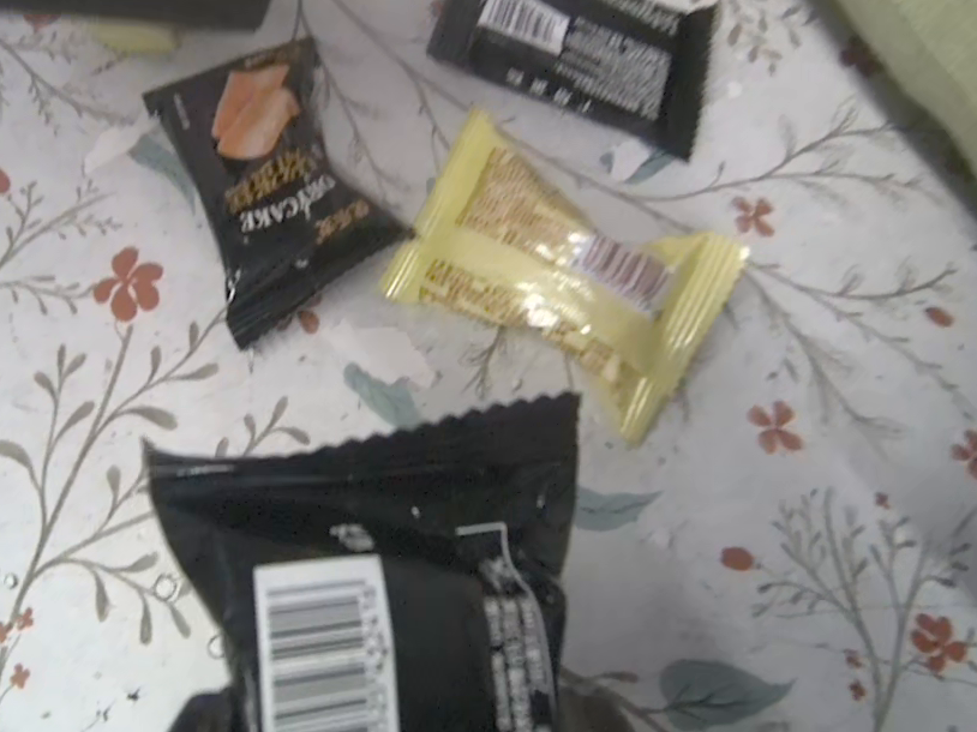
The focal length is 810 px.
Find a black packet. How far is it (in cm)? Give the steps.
Location: (539, 29)
Endpoints: (441, 10), (705, 84)
Apparent size = sqrt((705 - 441)**2 + (84 - 10)**2) = 274 px
Actual size ~ 8.7 cm
Distance from the camera = focal length * actual size / apparent size = 810 * 8.7 / 274 = 25.7 cm
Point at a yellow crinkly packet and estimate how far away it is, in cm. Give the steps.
Location: (507, 255)
Endpoints: (425, 206), (696, 349)
Apparent size = sqrt((696 - 425)**2 + (349 - 206)**2) = 306 px
Actual size ~ 7.9 cm
Distance from the camera = focal length * actual size / apparent size = 810 * 7.9 / 306 = 20.9 cm
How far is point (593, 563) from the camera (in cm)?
20.0
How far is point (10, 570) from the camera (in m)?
0.190
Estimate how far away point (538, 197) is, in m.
0.208
